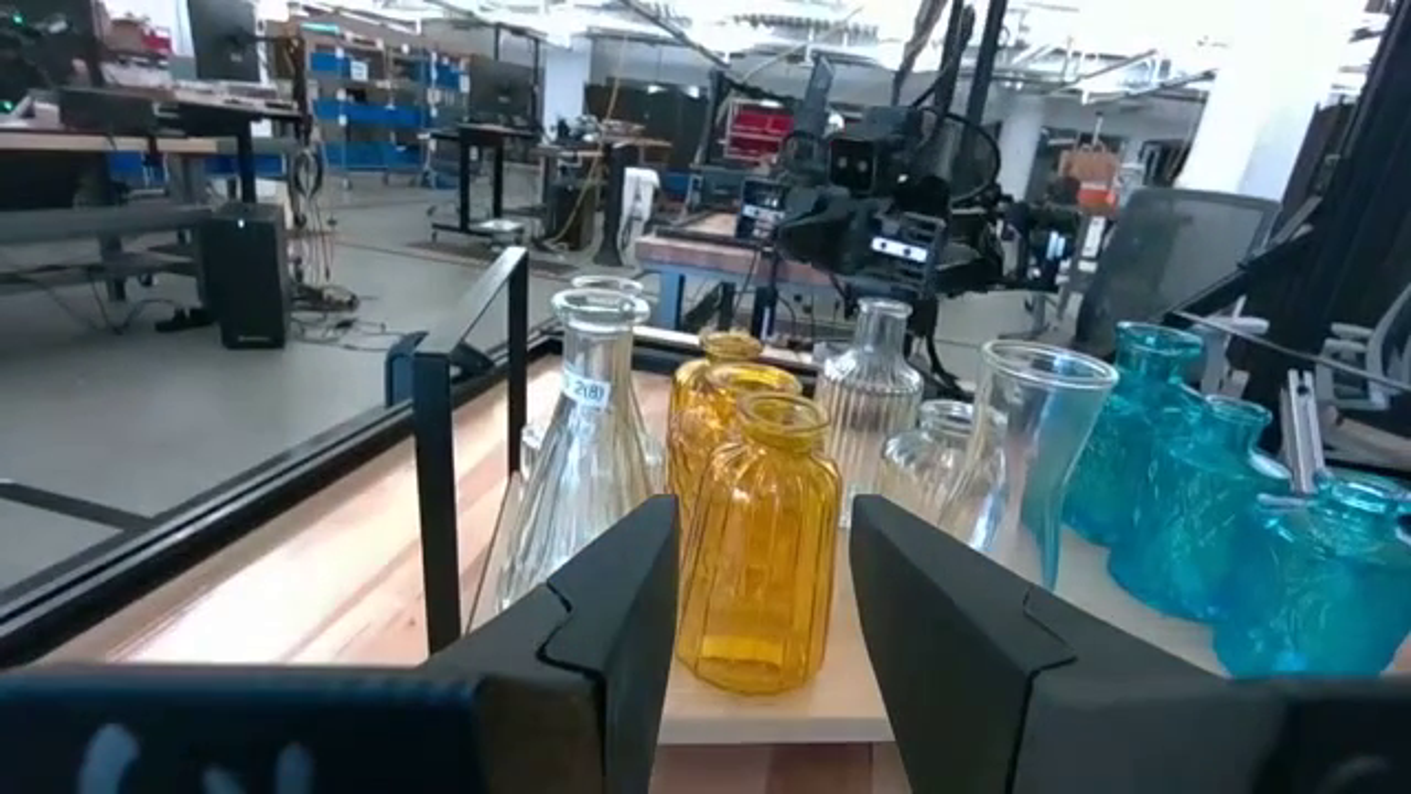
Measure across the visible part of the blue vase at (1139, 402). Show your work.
True span ≈ 13.5 cm
Endpoints: (1097, 541), (1163, 326)
Span in pixels = √((1163 − 1097)² + (541 − 326)²) = 225 px
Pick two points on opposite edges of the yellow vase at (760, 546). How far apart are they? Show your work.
True span ≈ 11.9 cm
Endpoints: (747, 693), (774, 395)
Span in pixels = √((774 − 747)² + (693 − 395)²) = 299 px
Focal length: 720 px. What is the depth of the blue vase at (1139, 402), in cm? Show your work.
Distance from the camera = focal length × true span ÷ span in pixels = 720 × 13.5 ÷ 225 = 43.2 cm
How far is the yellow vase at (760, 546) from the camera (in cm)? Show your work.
Distance from the camera = focal length × true span ÷ span in pixels = 720 × 11.9 ÷ 299 = 28.7 cm
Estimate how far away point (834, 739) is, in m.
0.285
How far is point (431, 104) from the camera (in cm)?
494.5
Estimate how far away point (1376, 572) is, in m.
0.287
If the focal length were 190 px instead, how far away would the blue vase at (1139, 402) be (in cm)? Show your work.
Distance from the camera = focal length × true span ÷ span in pixels = 190 × 13.5 ÷ 225 = 11.4 cm
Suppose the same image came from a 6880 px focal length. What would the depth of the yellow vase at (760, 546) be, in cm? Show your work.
Distance from the camera = focal length × true span ÷ span in pixels = 6880 × 11.9 ÷ 299 = 273.8 cm
